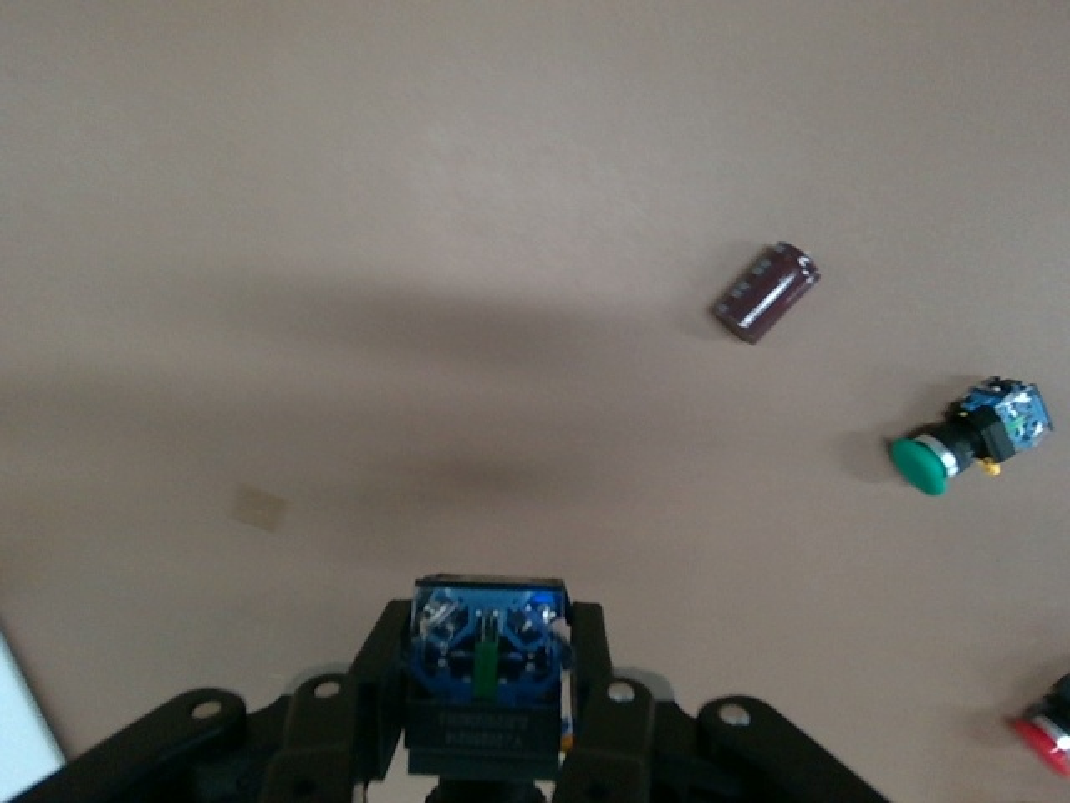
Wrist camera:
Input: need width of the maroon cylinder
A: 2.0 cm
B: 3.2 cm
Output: B
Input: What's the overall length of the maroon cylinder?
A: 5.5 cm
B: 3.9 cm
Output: A
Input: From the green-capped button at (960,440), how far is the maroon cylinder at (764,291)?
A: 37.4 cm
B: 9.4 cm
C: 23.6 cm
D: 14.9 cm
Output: D
